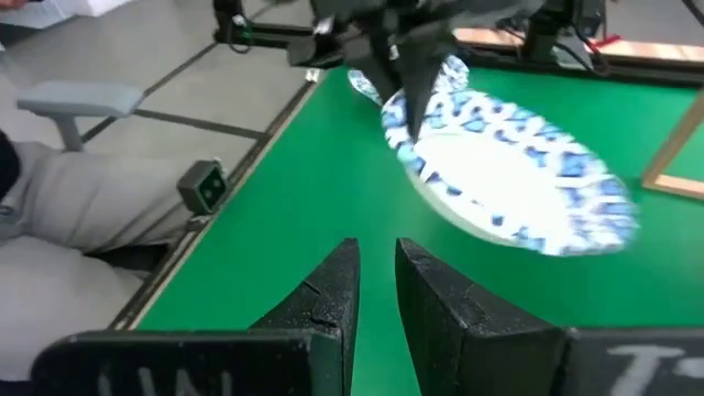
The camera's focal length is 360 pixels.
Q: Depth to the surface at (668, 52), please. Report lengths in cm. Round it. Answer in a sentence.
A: From the viewpoint of this photo, the surface at (668, 52) is 65 cm away.
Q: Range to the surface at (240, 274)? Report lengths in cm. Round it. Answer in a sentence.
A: The surface at (240, 274) appears at a camera distance of 36 cm.
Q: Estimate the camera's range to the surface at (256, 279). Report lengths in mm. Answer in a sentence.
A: The surface at (256, 279) is at a depth of 352 mm.
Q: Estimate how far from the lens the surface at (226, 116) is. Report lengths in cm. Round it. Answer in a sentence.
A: The camera is separated from the surface at (226, 116) by 222 cm.
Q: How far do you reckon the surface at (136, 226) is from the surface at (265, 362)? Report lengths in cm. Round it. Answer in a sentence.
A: The distance from the surface at (136, 226) to the surface at (265, 362) is 74 cm.
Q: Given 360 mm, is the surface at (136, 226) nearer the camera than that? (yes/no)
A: no
